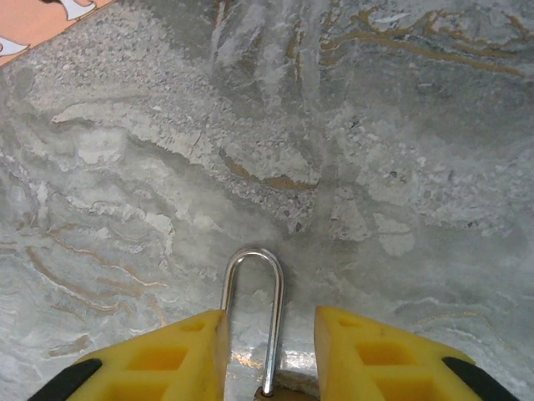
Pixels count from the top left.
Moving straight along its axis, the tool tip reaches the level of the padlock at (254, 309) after 1.1 in.
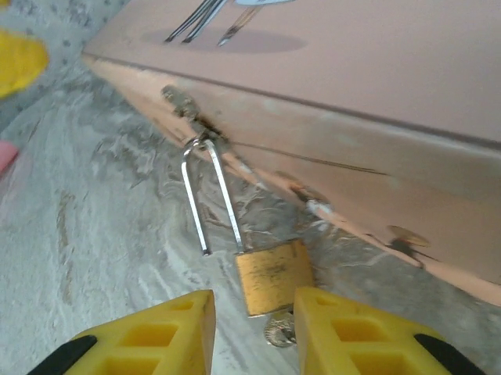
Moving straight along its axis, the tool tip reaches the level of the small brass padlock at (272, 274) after 1.0 in.
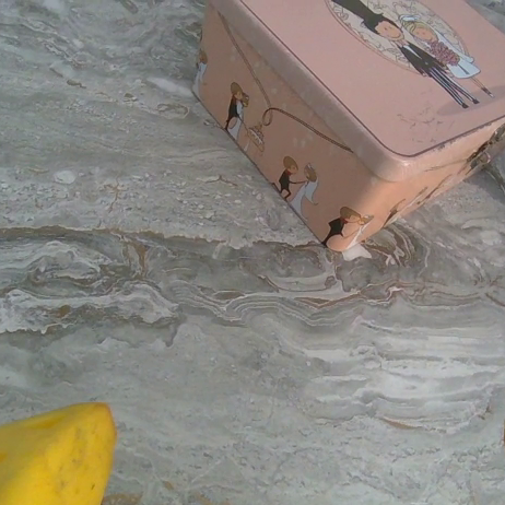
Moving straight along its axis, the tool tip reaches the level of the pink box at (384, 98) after 6.9 in.
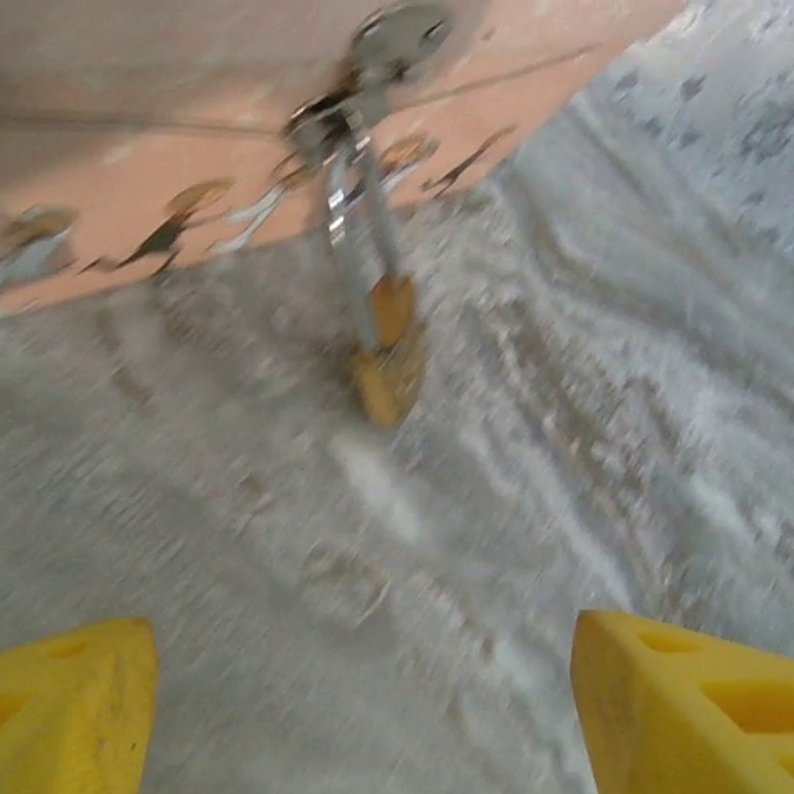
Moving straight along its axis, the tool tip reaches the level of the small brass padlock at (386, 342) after 3.0 in.
